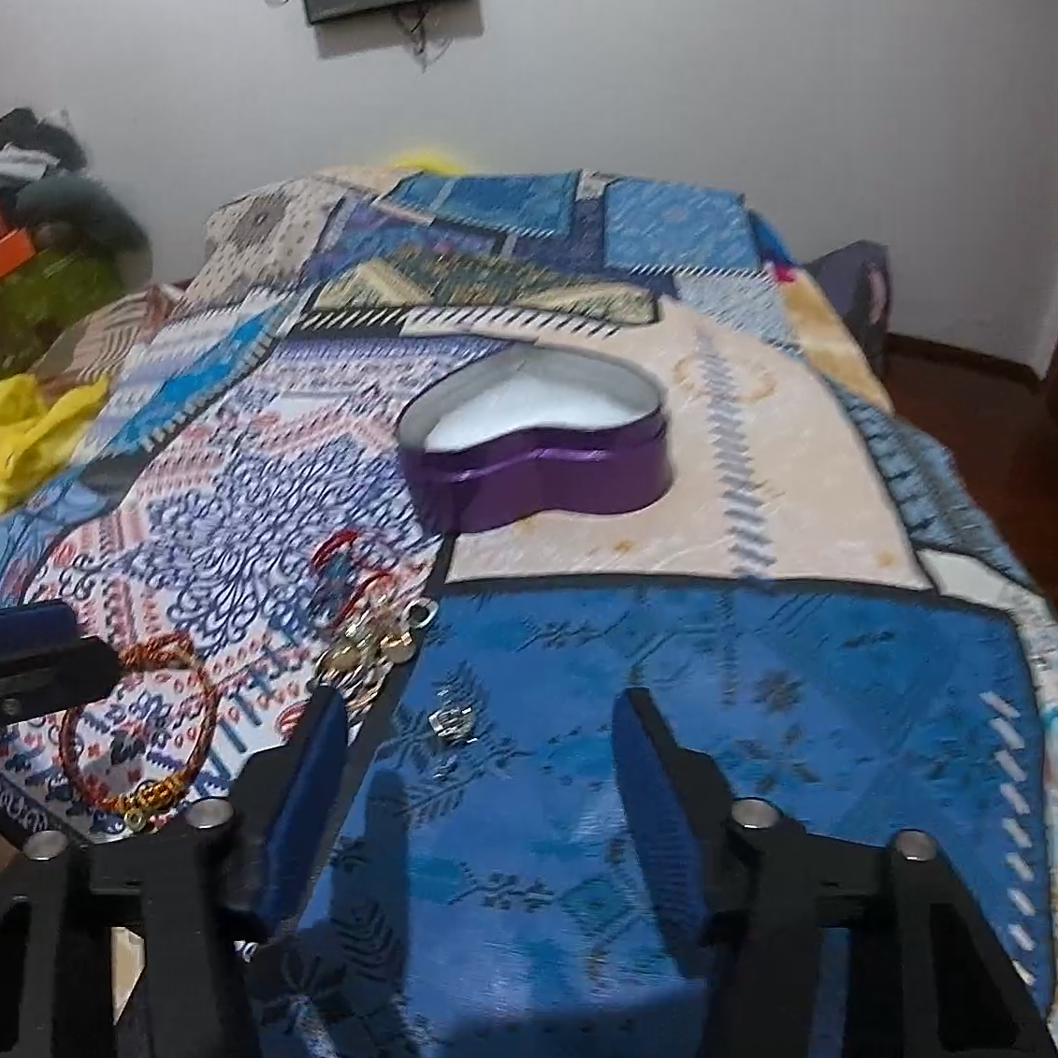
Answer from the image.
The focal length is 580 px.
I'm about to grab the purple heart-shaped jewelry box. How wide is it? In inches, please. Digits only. 3.7
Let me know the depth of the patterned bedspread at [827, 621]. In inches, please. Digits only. 5.6
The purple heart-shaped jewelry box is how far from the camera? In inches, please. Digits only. 7.4
